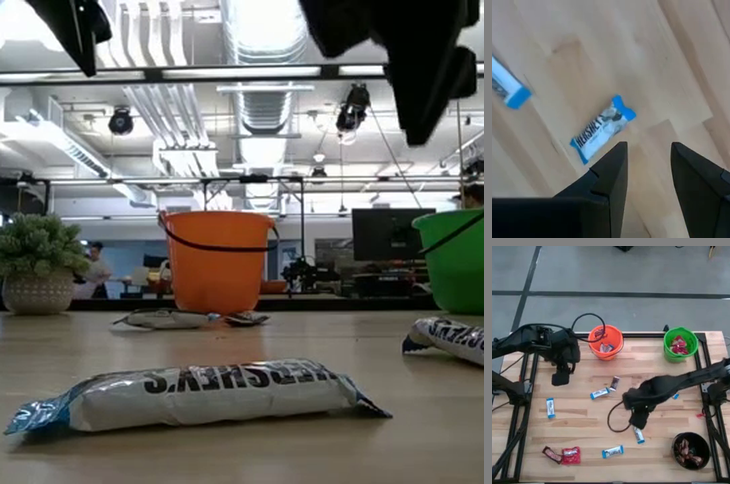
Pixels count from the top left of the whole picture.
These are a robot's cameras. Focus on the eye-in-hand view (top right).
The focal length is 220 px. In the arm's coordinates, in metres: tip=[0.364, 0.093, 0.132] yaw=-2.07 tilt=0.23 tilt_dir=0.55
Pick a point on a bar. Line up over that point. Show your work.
Bar: at (602, 135)
Where the gripper would land: (668, 105)
Offset right in the picture ~ -0.071 m
Offset up in the picture ~ -0.034 m
Picture right, in the arm's axes = (cos(yaw), sin(yaw)) = (cos(-2.07), sin(-2.07)) = (-0.479, -0.878)
Picture up, in the arm's axes = (-sin(yaw), cos(yaw)) = (0.878, -0.479)
Move = offset right * picture right + offset up * picture up = -0.071 * (-0.479, -0.878) + (-0.034) * (0.878, -0.479) = (0.004, 0.079) m
New position = tip + move = (0.364, 0.093) + (0.004, 0.079) = (0.368, 0.172) m
Distance to move = sqrt(0.004**2 + 0.079**2) = 0.079 m
Lined up already (within 0.02 m)? 0.079 >= 0.02, so no
